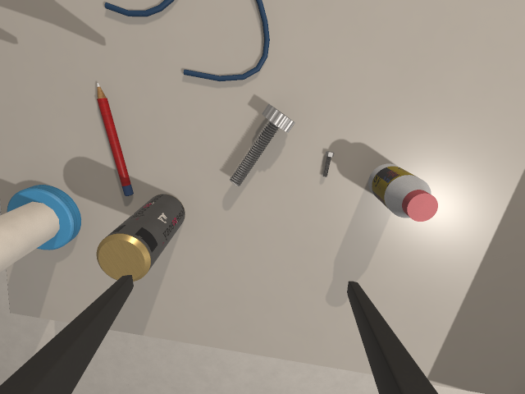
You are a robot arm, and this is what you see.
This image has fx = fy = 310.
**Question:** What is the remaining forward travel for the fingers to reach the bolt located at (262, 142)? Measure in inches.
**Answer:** Around 10.4 inches.

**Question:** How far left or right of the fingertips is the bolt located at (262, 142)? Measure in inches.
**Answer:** 0.1 inches right.

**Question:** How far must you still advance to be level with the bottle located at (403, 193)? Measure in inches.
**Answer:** Around 8.0 inches.

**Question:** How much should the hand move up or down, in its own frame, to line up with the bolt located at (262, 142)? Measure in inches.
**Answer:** 0.3 inches up.

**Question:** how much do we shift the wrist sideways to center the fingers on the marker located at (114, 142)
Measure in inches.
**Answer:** 7.2 inches left.

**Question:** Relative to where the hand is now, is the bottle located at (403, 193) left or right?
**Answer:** Right.

